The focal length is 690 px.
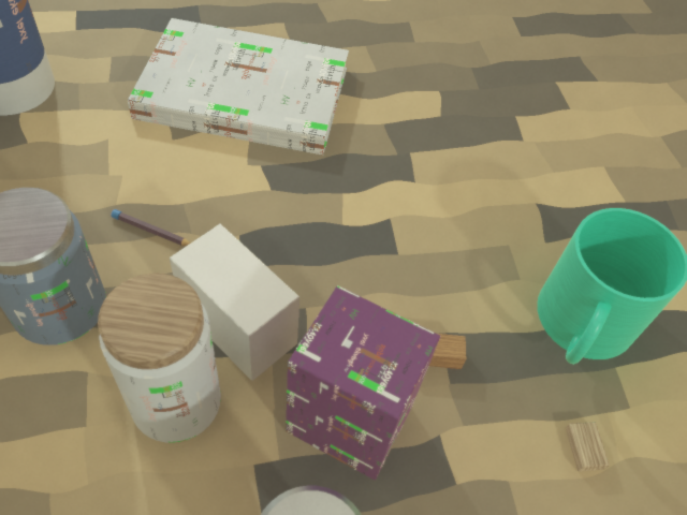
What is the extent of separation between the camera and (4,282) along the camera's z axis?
0.479 m

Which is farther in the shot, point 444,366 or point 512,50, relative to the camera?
point 512,50

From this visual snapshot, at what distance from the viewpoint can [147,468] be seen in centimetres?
51.0

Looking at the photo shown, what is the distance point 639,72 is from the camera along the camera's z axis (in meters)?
0.821

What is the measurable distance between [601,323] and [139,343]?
1.091 feet

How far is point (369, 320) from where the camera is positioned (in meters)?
0.456

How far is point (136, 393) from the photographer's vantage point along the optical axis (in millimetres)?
446

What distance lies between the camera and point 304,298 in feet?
1.983

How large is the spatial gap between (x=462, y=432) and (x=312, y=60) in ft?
1.400

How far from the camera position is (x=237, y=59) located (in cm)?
74.0

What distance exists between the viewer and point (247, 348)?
1.682 feet

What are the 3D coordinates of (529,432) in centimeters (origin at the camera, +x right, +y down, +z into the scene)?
(14.9, 14.0, 55.0)

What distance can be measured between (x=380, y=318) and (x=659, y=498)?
270mm

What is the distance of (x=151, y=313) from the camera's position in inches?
16.85

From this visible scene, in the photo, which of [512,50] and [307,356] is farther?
[512,50]

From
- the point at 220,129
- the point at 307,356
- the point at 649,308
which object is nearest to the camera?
the point at 307,356

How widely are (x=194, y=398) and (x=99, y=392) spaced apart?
4.45 inches

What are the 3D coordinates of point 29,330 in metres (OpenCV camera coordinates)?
(-0.244, 0.057, 0.536)

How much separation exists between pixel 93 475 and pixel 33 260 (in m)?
0.164

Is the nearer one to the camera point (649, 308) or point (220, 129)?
point (649, 308)

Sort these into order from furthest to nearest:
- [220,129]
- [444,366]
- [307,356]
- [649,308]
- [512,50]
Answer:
[512,50], [220,129], [444,366], [649,308], [307,356]

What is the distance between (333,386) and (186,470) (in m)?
0.158

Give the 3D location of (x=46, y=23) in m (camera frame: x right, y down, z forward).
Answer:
(-0.339, -0.268, 0.787)
